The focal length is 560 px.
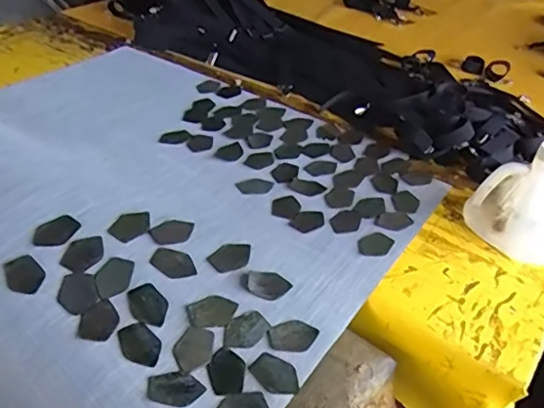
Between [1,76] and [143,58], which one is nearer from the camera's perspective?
[1,76]

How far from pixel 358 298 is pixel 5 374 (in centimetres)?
39.9

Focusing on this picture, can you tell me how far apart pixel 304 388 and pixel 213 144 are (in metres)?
0.468

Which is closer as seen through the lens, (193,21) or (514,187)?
(514,187)

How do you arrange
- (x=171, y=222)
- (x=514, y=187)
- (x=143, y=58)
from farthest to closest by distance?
(x=143, y=58) > (x=514, y=187) > (x=171, y=222)

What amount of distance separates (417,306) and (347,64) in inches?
23.20

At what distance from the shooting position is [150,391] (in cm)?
54.9

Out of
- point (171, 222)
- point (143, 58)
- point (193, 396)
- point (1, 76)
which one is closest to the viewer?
point (193, 396)

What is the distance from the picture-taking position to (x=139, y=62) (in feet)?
3.812

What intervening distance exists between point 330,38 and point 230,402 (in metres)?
0.979

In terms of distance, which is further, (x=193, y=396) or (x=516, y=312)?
(x=516, y=312)

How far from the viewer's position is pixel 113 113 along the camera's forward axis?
967 mm

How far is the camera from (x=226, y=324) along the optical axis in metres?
0.619

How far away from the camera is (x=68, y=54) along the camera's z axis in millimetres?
1162

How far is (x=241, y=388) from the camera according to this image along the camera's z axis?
22.29 inches

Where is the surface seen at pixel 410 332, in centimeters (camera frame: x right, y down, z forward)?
(16.2, 15.0, 64.8)

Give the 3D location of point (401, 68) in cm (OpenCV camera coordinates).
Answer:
(29.0, -30.2, 123.8)

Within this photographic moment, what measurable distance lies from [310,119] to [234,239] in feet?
1.270

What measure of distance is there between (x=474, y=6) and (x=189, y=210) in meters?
1.294

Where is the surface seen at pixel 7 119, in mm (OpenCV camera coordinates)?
(-424, -135, 890)

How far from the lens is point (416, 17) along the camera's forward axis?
154.4cm

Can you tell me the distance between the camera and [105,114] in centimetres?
96.5

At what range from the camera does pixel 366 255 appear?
0.729 meters
